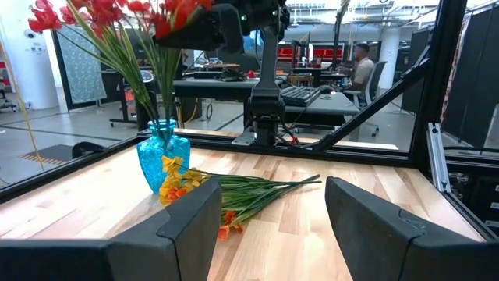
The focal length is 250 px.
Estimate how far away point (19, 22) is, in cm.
461.1
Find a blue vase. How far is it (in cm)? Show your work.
Position in the image: (172, 147)
Edge pixels: (141, 166), (181, 137)
Apparent span = √((181 − 141)² + (166 − 137)²) = 49 px
Physical span ≈ 8.1 cm
Distance = focal length × physical span ÷ apparent span = 250 × 8.1 ÷ 49 = 41.3 cm
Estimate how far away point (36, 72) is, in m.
4.903
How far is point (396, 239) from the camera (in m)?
0.062
